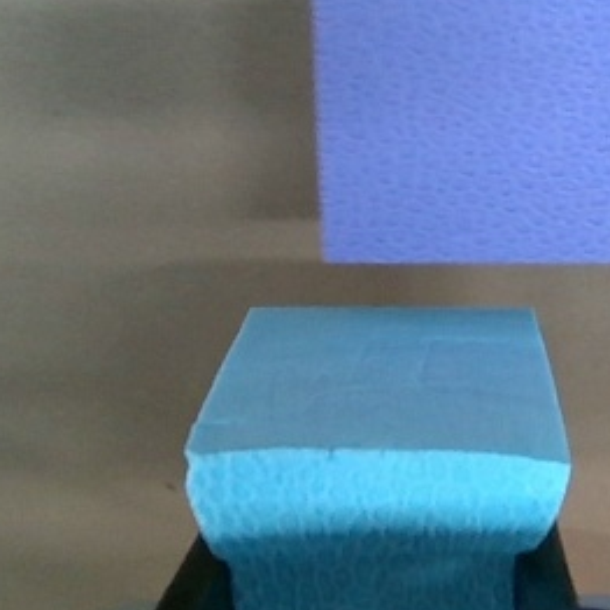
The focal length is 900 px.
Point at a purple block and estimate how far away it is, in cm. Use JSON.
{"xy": [473, 71], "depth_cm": 16.4}
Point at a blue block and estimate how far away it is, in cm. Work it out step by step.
Location: (380, 455)
Edge pixels: (208, 541), (543, 533)
Size in the image = √((543 − 208)² + (541 − 533)²) = 335 px
Actual size ≈ 5.0 cm
Distance from the camera = focal length × actual size / size in the image = 900 × 5.0 / 335 = 13.4 cm
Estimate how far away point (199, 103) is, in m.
0.230
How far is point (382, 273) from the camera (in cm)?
24.3
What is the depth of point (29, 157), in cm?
23.6
